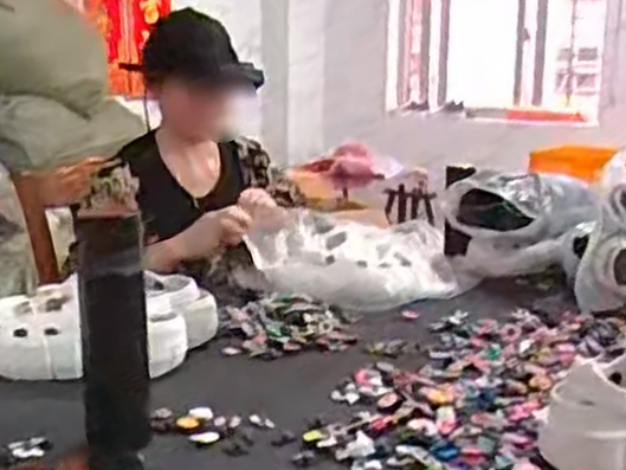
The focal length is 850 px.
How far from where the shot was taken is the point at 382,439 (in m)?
0.84

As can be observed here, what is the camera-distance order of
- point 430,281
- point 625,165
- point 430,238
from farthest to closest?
point 430,238 > point 430,281 > point 625,165

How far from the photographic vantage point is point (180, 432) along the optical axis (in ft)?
2.83

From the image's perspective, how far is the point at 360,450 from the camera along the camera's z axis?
82.4 centimetres

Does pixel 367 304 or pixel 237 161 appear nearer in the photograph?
pixel 367 304

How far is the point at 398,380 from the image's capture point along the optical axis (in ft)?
3.32

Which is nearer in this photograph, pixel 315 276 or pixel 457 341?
pixel 457 341

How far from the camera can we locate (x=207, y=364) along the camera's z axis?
1120 mm

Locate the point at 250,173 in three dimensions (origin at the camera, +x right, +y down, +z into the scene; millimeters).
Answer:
(-127, -125, 1757)

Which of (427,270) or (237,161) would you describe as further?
(237,161)

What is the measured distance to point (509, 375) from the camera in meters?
1.03

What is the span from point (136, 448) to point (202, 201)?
92.3 cm

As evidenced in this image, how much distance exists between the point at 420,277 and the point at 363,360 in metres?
0.36

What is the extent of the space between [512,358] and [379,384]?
21.2cm

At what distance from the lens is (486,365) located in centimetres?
107.2

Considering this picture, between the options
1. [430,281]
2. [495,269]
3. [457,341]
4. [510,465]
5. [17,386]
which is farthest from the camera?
[495,269]

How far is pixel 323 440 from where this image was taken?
84.5 centimetres

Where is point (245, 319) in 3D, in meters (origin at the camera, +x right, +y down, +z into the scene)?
(-0.097, 0.122, 1.233)

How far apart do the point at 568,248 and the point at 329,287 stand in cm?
41.5

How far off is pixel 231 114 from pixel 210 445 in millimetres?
900

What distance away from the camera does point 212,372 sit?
3.593 ft

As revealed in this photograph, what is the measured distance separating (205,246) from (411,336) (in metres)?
0.36

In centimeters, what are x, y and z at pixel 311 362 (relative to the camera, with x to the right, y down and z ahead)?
(-0.1, 16.5, 109.7)
